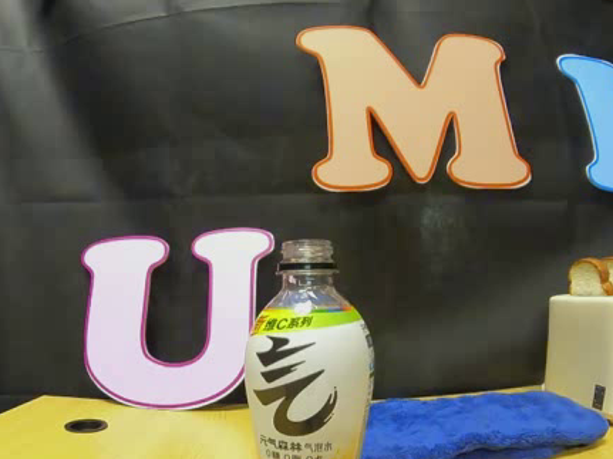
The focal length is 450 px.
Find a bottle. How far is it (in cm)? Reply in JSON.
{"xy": [310, 360], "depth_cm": 19.2}
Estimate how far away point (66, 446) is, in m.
0.470
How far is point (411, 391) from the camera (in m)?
0.679
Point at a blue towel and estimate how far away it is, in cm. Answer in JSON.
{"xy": [461, 435], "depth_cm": 36.0}
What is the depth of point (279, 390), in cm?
19.5
